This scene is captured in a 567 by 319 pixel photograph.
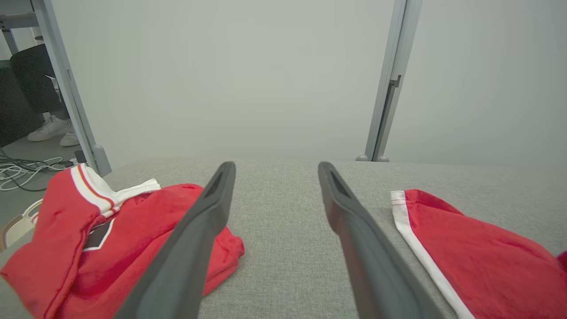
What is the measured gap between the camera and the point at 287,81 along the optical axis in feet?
2.10

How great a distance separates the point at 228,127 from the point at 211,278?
22.41 inches

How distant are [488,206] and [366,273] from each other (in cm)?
36.6

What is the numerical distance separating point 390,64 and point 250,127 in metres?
0.46

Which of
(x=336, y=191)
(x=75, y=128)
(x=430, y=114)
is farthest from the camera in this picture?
(x=75, y=128)

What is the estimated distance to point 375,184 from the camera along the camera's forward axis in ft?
1.15

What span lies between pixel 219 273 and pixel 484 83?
83.1 cm

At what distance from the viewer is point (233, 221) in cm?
27.1

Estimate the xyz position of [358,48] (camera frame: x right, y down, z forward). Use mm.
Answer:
(208, -289, 593)

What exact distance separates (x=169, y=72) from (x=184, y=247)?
0.71 meters

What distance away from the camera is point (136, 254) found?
0.19 m

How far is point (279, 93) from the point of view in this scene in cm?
65.7

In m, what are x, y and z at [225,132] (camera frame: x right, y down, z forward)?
(-0.189, -0.068, 0.721)

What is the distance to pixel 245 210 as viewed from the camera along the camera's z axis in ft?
0.95

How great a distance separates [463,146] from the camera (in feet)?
2.29

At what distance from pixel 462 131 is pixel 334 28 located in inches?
20.45

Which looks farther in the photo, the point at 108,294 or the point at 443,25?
the point at 443,25

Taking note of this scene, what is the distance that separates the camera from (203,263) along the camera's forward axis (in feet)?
0.22

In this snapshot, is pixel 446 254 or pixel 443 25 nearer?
pixel 446 254

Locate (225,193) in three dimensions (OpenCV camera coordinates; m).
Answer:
(-0.022, 0.016, 0.084)

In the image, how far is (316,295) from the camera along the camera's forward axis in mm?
192

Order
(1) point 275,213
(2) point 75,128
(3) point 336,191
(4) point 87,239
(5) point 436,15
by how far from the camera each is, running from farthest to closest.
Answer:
(2) point 75,128
(5) point 436,15
(1) point 275,213
(4) point 87,239
(3) point 336,191
